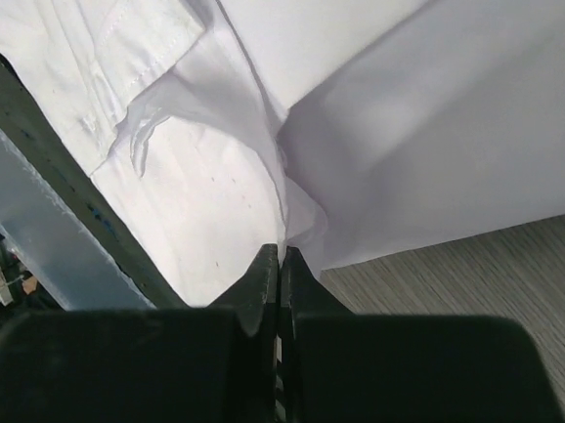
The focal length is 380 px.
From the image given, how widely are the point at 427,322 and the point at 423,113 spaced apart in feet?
0.341

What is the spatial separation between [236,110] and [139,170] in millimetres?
86

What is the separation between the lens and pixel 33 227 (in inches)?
20.77

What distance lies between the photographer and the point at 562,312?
13.2 cm

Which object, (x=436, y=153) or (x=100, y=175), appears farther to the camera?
(x=100, y=175)

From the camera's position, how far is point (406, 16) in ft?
0.355

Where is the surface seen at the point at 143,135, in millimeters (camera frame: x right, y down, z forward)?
(-69, -38, 190)

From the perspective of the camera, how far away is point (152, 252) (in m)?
0.247

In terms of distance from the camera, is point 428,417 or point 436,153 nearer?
point 428,417

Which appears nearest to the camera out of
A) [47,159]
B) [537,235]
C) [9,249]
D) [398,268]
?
[537,235]

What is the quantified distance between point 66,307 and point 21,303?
395 millimetres

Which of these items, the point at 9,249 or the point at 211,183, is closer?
the point at 211,183

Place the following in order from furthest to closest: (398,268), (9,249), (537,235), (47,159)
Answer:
(9,249) → (47,159) → (398,268) → (537,235)

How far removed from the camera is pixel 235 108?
0.148 metres

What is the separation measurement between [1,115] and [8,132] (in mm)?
18

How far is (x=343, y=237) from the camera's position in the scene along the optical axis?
0.166 metres

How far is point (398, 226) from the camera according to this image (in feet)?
0.493

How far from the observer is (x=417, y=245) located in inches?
5.91

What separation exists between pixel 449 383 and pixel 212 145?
151 mm

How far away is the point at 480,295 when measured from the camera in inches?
5.90

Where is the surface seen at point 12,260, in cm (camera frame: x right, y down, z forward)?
(-56.5, 10.2, 80.2)

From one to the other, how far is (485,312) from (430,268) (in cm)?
2.7

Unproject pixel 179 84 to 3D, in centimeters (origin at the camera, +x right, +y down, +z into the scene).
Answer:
(-4.3, -5.3, 15.9)
